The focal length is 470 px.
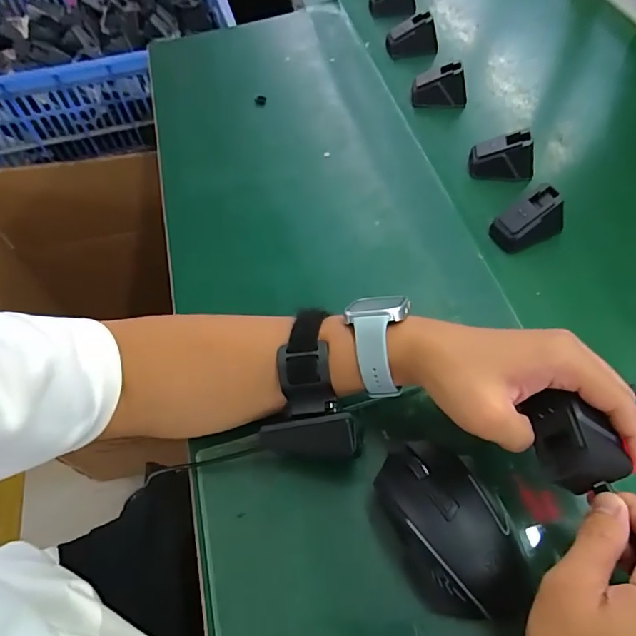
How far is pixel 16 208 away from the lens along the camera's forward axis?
0.929 m

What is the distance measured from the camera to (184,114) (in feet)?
2.117

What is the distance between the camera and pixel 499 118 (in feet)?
1.948

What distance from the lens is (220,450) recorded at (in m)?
0.366

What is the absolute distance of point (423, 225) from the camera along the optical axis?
0.479m

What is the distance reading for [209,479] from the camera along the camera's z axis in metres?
0.362

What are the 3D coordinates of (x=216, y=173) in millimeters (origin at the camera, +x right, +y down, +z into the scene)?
(-112, -159, 557)

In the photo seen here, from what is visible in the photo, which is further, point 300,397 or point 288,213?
point 288,213

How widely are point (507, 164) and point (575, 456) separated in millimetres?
362

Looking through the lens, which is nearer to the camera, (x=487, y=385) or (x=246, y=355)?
(x=487, y=385)

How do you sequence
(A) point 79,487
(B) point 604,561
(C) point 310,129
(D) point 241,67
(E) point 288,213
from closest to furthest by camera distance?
(B) point 604,561 → (E) point 288,213 → (C) point 310,129 → (D) point 241,67 → (A) point 79,487

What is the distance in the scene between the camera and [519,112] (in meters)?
0.598

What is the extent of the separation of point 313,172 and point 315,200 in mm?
48

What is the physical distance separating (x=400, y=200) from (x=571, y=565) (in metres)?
0.370

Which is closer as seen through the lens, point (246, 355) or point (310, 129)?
point (246, 355)

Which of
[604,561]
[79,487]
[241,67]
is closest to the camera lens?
[604,561]

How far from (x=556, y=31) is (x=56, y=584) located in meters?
0.992

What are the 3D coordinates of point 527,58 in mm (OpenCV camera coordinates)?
(366, -445, 831)

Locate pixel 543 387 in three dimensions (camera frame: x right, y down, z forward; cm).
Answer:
(13.1, 4.1, 26.1)

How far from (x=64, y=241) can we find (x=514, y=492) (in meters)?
0.944

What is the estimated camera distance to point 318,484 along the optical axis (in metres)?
0.349

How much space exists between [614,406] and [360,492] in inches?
7.18

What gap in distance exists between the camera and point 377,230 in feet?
1.605
